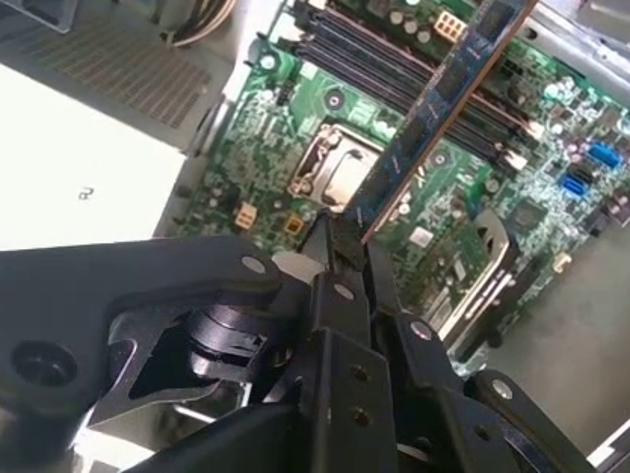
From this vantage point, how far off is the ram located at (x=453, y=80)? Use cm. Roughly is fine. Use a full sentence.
The ram located at (x=453, y=80) sits 15 cm from the camera.
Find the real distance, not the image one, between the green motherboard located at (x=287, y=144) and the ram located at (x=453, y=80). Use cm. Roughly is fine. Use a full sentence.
The distance separating the green motherboard located at (x=287, y=144) and the ram located at (x=453, y=80) is roughly 23 cm.
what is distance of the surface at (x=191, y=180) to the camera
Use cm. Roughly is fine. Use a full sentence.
The camera is separated from the surface at (x=191, y=180) by 38 cm.
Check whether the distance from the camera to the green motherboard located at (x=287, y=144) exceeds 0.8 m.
no
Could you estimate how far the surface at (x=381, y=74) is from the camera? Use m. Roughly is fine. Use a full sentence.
From where the picture was taken, the surface at (x=381, y=74) is about 0.34 m away.
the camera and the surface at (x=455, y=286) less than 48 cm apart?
yes
